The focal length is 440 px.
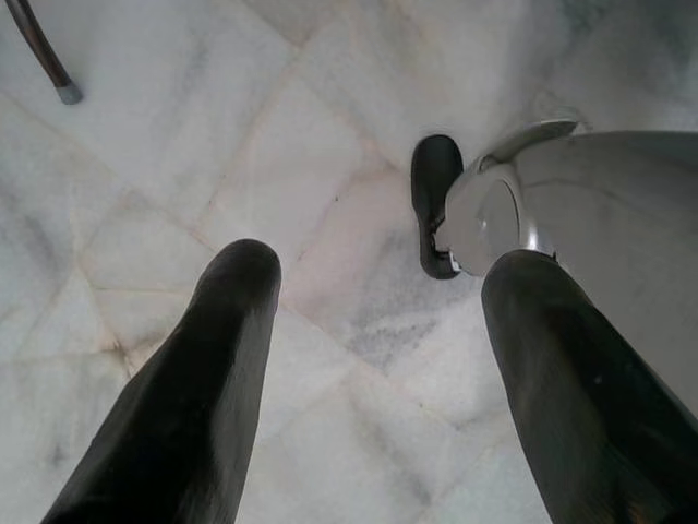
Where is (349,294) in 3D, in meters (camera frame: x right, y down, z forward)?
(0.000, 0.043, 0.610)

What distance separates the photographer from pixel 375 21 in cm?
54.7

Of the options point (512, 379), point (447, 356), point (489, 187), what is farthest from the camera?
point (447, 356)

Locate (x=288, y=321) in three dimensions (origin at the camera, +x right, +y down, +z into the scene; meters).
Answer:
(-0.086, 0.082, 0.620)

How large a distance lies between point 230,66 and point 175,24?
85 millimetres

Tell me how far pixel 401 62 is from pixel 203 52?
0.831ft

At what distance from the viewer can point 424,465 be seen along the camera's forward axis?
657 mm

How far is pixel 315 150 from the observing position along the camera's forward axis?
1.890ft

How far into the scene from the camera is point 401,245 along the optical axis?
23.42 inches

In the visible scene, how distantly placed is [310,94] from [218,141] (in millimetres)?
135

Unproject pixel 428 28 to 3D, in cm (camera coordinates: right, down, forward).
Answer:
(9.9, -29.3, 54.7)

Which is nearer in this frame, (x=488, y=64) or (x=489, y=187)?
(x=489, y=187)

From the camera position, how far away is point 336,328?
24.38 inches

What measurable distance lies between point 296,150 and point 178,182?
165 millimetres

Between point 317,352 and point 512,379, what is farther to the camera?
point 317,352

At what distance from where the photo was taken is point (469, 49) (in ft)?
1.807

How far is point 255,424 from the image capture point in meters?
0.089

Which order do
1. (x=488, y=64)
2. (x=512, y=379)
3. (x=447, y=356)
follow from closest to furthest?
(x=512, y=379) → (x=488, y=64) → (x=447, y=356)

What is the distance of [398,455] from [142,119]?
595 mm

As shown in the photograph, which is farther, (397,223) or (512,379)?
(397,223)

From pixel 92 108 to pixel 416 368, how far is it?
22.09 inches

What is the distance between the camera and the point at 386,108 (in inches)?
22.27

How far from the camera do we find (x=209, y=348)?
66 mm
